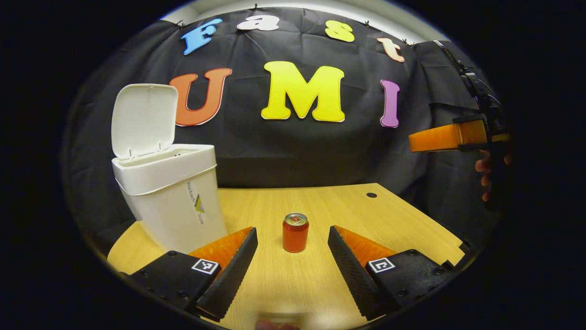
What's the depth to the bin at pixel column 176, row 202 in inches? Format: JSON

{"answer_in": 7.3}

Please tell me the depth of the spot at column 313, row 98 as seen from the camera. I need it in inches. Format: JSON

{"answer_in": 22.1}

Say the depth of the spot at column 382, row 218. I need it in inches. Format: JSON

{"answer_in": 17.2}

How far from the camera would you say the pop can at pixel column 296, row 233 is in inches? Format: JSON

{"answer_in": 11.9}

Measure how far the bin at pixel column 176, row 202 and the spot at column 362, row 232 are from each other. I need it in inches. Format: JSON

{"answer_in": 18.4}

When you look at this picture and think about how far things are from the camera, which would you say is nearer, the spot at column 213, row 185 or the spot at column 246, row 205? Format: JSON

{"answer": "spot at column 213, row 185"}

